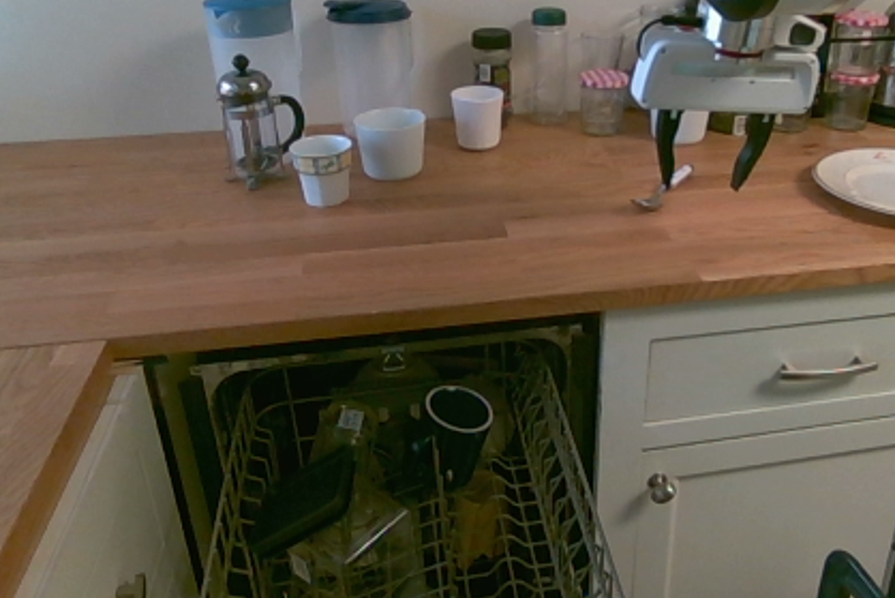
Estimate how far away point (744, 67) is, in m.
0.902
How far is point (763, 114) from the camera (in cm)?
93.7
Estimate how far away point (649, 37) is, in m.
0.884
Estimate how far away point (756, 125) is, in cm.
94.2
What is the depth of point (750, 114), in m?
0.949
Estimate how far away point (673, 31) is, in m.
0.885
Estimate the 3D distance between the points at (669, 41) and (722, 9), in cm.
13.7
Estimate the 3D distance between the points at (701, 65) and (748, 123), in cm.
10.3
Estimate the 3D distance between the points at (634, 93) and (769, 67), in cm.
14.6
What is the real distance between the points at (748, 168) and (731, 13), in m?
0.267
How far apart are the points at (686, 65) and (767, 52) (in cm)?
8.5
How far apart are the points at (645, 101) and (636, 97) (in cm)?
1.0
